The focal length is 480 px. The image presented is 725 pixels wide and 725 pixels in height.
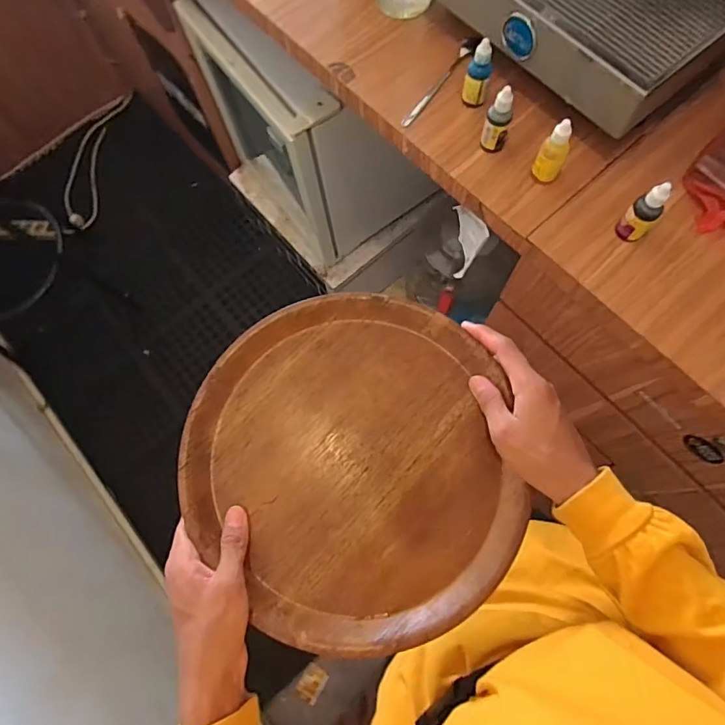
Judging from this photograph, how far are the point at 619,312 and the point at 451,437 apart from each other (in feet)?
0.848

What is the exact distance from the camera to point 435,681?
415 millimetres

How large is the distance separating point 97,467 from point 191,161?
1113 mm

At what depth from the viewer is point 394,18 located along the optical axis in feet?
2.239

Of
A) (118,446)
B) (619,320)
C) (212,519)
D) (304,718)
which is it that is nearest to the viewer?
(212,519)

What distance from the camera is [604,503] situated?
0.339 meters

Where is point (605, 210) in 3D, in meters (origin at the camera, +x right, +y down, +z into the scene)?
(0.291, -0.182, 0.576)

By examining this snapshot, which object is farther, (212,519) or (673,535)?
(212,519)

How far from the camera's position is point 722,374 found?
1.658 feet

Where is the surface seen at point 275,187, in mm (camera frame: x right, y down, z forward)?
(-243, -490, 1347)

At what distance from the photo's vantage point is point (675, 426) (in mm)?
592

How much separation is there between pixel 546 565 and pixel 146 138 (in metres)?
1.928

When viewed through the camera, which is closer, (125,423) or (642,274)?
(642,274)

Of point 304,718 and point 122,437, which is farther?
point 122,437

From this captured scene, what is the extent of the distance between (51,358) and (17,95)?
0.925 meters

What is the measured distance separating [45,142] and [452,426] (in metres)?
2.049

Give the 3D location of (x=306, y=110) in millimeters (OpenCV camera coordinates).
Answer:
(-101, -451, 865)

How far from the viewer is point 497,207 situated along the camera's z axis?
0.577 meters

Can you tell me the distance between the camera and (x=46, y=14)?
154.9cm

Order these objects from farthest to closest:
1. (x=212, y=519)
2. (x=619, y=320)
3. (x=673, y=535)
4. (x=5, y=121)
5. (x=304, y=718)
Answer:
(x=5, y=121) → (x=304, y=718) → (x=619, y=320) → (x=212, y=519) → (x=673, y=535)

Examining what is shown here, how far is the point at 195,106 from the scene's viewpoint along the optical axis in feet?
4.317

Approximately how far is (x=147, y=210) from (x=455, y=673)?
176.2 centimetres

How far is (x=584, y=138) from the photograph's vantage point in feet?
1.957
